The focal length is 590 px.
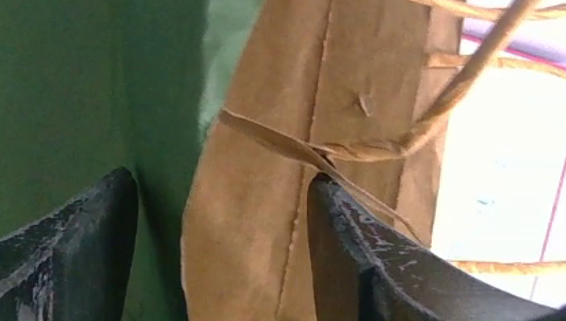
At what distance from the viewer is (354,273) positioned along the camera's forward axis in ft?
0.291

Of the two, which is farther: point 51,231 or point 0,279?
point 51,231

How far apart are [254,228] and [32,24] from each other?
0.412 feet

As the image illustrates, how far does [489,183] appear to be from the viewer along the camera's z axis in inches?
34.72

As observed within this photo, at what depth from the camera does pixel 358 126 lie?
0.240m

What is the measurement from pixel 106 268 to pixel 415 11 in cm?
16.8

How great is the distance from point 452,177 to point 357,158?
69.2 centimetres

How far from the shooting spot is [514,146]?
34.84 inches

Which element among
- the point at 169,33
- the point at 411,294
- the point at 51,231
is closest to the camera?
the point at 411,294

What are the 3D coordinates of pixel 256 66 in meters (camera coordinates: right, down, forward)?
(-0.012, -0.041, 0.254)

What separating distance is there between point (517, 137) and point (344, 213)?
841 millimetres

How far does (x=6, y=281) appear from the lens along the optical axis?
0.254 ft

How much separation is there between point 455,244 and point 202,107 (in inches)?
31.95

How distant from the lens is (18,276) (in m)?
0.079

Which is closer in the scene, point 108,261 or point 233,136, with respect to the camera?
point 108,261

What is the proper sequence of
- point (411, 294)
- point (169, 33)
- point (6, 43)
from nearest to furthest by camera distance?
point (411, 294), point (169, 33), point (6, 43)

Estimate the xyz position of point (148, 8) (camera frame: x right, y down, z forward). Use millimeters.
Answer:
(-30, -34, 128)

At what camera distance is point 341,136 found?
0.242m

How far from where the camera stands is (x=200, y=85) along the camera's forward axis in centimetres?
11.9

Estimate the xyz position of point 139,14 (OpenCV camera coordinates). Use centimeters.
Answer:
(-3.3, -3.3, 13.0)

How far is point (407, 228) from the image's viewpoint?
9.03 inches

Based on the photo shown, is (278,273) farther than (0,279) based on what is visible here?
Yes
